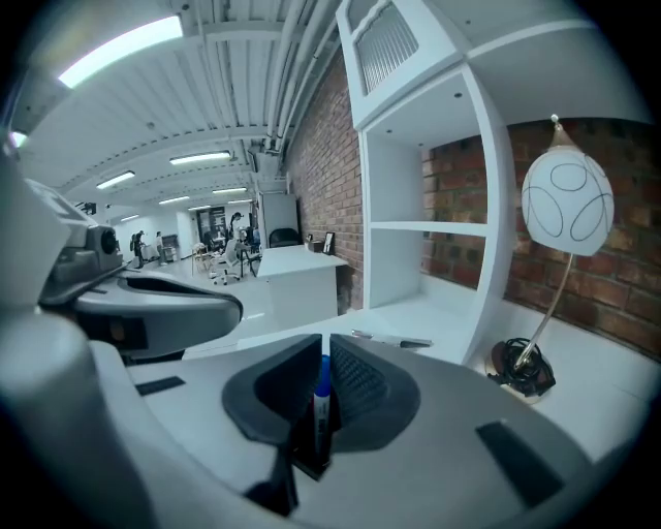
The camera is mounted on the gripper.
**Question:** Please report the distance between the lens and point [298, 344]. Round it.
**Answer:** Looks like 0.09 m.

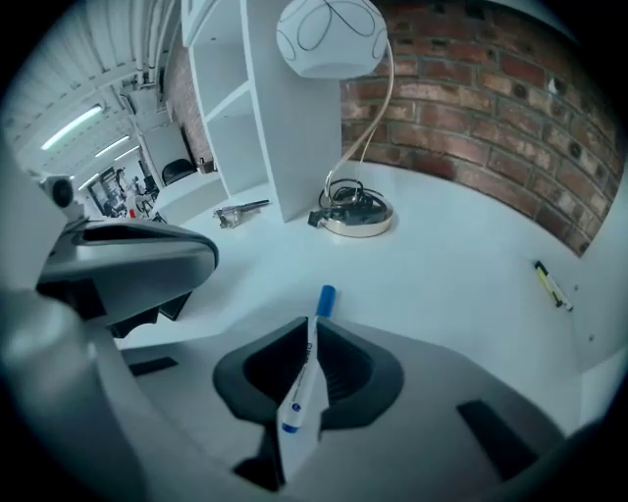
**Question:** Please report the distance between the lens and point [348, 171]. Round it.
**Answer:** Looks like 0.37 m.

